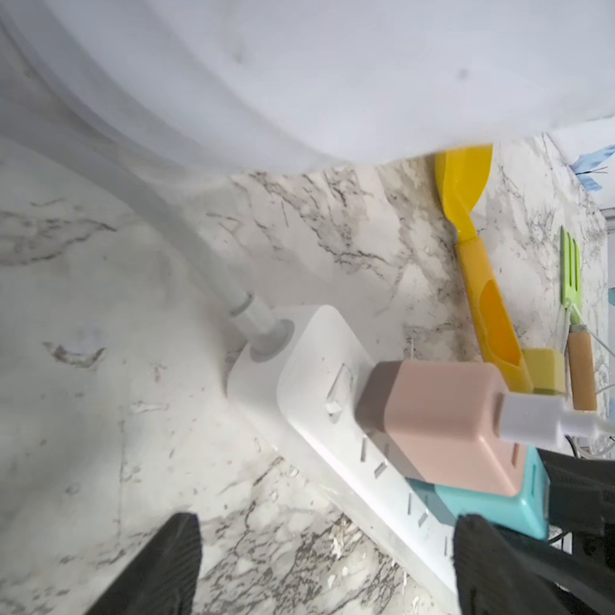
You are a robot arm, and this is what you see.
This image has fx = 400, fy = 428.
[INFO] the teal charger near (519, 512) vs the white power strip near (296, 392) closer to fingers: white power strip
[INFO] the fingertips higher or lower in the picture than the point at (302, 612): higher
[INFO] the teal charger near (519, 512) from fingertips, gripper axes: right: 6.6 cm / down: 3.2 cm / forward: 2.9 cm
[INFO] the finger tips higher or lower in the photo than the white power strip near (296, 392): lower
